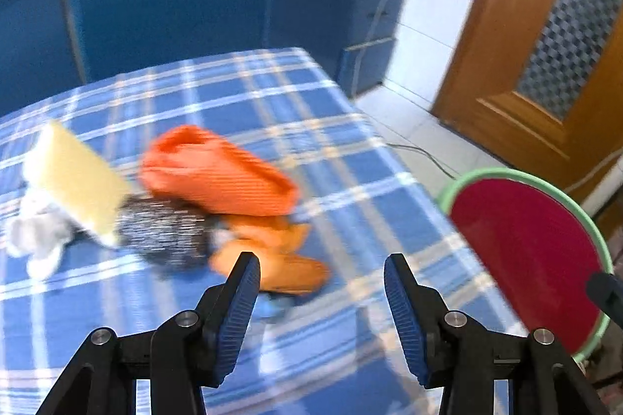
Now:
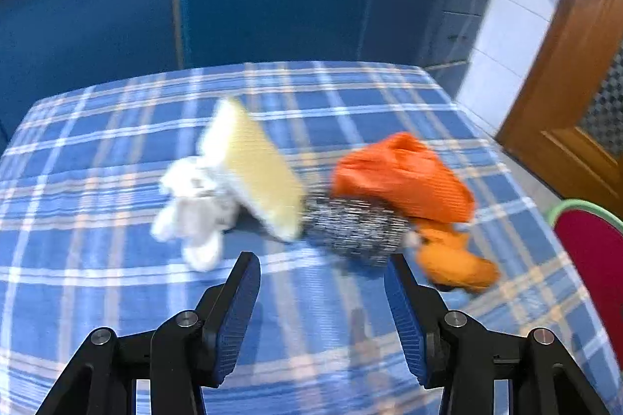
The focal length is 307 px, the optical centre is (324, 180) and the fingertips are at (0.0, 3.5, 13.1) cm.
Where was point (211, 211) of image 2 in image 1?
[45, 227]
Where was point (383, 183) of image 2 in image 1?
[165, 183]
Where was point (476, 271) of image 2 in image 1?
[279, 272]
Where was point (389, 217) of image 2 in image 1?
[179, 218]
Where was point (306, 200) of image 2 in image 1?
[120, 207]
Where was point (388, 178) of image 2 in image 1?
[164, 177]
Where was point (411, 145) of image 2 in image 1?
[196, 138]
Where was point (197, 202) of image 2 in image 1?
[30, 220]
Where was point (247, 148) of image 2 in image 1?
[61, 166]
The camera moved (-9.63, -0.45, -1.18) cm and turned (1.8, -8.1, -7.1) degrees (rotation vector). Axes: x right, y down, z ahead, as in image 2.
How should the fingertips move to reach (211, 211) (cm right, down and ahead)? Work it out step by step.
In image 1: (45, 227)
Lens distortion: too large to triangulate
Depth ≈ 17.0 cm
Right of the camera ≈ -6.6 cm
Down from the camera ≈ 1.8 cm
Offset = (right, down, depth) − fingertips = (-6.6, 1.8, 17.0) − (0.0, 3.5, 13.1) = (-6.6, -1.7, 3.9) cm
Would the fingertips close on that exact spot? no
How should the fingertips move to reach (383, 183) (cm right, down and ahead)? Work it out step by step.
In image 1: (165, 183)
Lens distortion: too large to triangulate
Depth ≈ 17.0 cm
Right of the camera = (x − centre x) × depth ÷ focal length = (383 − 324) × 17.0 ÷ 307 = 3.3 cm
Down from the camera = (y − centre y) × depth ÷ focal length = (183 − 180) × 17.0 ÷ 307 = 0.2 cm
Offset = (right, down, depth) − fingertips = (3.3, 0.2, 17.0) − (0.0, 3.5, 13.1) = (3.3, -3.3, 3.9) cm
Would the fingertips close on that exact spot? no
